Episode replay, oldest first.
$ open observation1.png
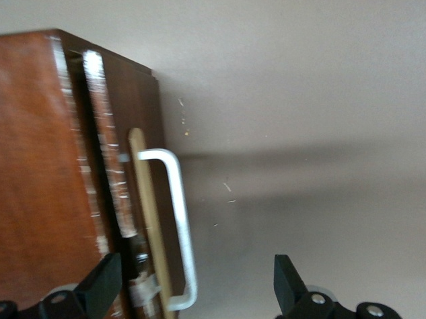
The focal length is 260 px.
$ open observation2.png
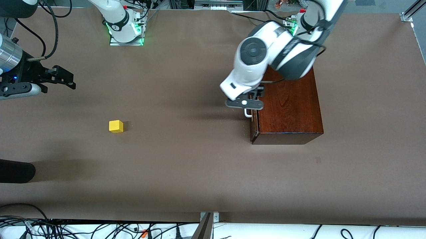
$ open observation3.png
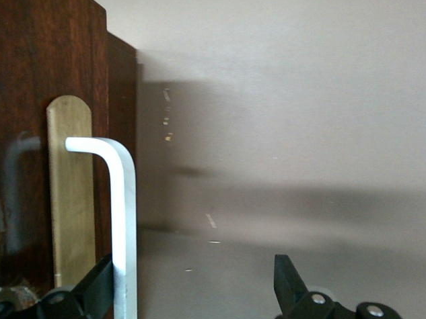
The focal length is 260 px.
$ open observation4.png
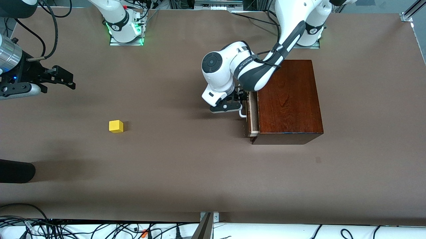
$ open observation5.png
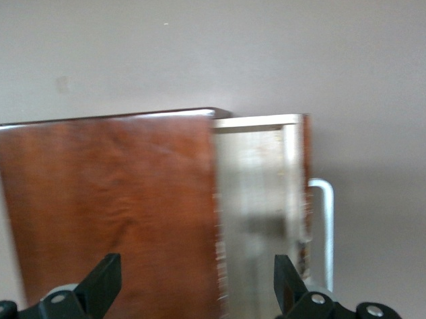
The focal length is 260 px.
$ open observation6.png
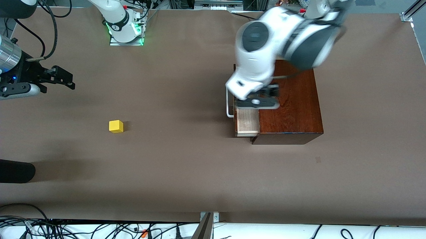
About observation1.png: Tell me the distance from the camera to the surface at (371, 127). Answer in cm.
37 cm
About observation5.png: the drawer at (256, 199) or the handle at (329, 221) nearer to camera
the drawer
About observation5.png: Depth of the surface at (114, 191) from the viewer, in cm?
29 cm
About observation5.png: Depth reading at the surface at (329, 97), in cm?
43 cm
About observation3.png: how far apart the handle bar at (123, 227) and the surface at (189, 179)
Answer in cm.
15 cm
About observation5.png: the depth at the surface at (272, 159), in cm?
33 cm
